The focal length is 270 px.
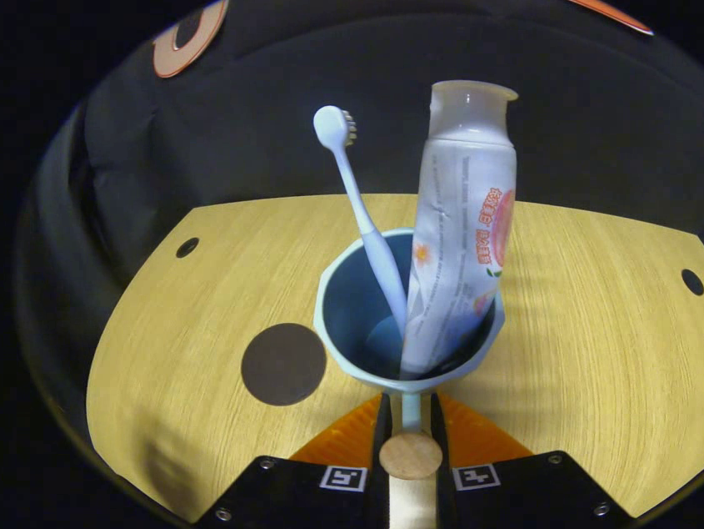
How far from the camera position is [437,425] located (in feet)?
0.316

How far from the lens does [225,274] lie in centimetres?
33.5

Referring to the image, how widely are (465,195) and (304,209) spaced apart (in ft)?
1.157

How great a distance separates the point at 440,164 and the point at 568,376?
21.8cm

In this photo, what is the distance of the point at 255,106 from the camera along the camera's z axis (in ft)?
0.979

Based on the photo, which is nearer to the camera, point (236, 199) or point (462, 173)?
point (462, 173)

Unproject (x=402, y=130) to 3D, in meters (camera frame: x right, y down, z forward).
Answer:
(0.054, -0.191, 0.291)

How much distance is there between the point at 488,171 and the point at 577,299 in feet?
0.764

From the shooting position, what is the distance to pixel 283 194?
1.509ft

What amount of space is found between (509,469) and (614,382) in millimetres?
197

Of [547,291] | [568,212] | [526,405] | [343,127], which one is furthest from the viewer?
[568,212]

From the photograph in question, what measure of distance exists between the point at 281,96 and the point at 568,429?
505mm

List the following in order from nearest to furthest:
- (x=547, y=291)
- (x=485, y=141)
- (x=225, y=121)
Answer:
(x=485, y=141)
(x=547, y=291)
(x=225, y=121)

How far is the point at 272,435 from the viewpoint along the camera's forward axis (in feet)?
0.578

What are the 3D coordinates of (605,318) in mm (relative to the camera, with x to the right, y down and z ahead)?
(242, 57, 166)

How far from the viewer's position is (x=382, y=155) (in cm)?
33.6

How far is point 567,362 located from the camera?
15.5 centimetres

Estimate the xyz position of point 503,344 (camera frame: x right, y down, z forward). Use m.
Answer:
(0.126, 0.076, 0.189)

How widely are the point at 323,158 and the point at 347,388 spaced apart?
338 mm

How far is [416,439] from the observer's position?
0.078 metres

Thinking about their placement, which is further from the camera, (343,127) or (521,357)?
(521,357)

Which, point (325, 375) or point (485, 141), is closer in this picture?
point (485, 141)

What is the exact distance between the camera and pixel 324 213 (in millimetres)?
379
